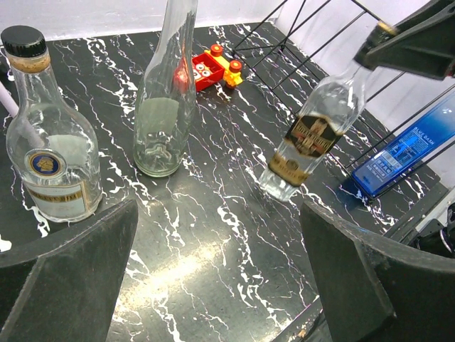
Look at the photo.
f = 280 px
You're trying to reach the black cap seen at 24,42. Move left or right?
A) right
B) left
B
What is the depth gap between the gripper fingertips and the black cap seen at 24,42, along the approach direction only?
A) 7.6 centimetres
B) 12.8 centimetres
C) 21.5 centimetres
B
